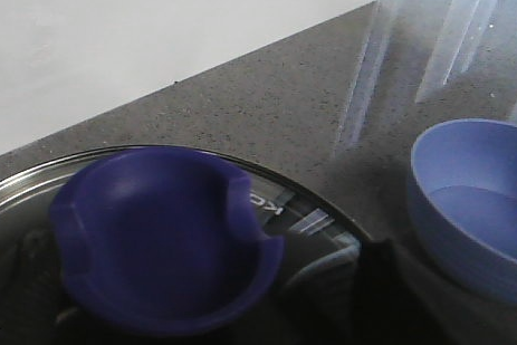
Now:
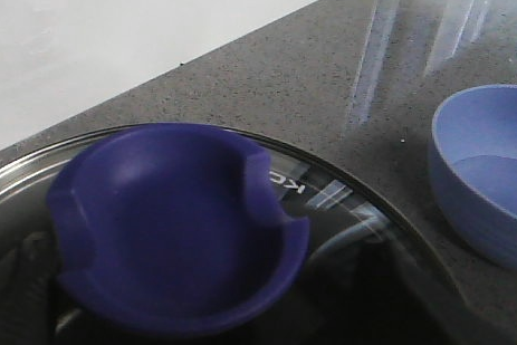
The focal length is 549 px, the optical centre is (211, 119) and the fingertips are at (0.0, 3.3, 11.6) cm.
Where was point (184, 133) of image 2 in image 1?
[175, 157]
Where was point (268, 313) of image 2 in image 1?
[244, 320]
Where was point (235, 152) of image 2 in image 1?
[219, 175]
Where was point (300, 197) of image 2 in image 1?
[283, 221]
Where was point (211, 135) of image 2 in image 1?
[198, 160]
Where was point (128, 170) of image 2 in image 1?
[123, 188]
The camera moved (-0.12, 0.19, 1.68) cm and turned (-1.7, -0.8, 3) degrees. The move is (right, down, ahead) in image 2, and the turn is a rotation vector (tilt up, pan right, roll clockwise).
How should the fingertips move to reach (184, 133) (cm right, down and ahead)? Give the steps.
Same point in image 1: (175, 157)
Lens distortion: small
Without the rotation = (175, 157) rotated by (1.7, 0.8, -3) degrees = (184, 142)
Disparity in y = 142 − 133 = 9 px, too small to triangulate
Estimated depth ≈ 14.3 cm
Right of the camera = (x − centre x) × depth ÷ focal length = (184 − 211) × 14.3 ÷ 549 = -0.7 cm
Down from the camera = (y − centre y) × depth ÷ focal length = (133 − 119) × 14.3 ÷ 549 = 0.4 cm
From the fingertips = (right, down, depth) − fingertips = (-0.7, 0.4, 14.3) − (0.0, 3.3, 11.6) = (-0.7, -2.9, 2.7) cm
Between the fingers? no
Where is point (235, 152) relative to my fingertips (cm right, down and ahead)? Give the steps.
Same point in image 1: (219, 175)
Lens distortion: small
Without the rotation = (219, 175) rotated by (1.7, 0.8, -3) degrees = (229, 158)
Disparity in x = 229 − 235 = -6 px, too small to triangulate
Estimated depth ≈ 13.9 cm
Right of the camera = (x − centre x) × depth ÷ focal length = (235 − 211) × 13.9 ÷ 549 = 0.6 cm
Down from the camera = (y − centre y) × depth ÷ focal length = (152 − 119) × 13.9 ÷ 549 = 0.8 cm
From the fingertips = (right, down, depth) − fingertips = (0.6, 0.8, 13.9) − (0.0, 3.3, 11.6) = (0.6, -2.5, 2.3) cm
Between the fingers? no
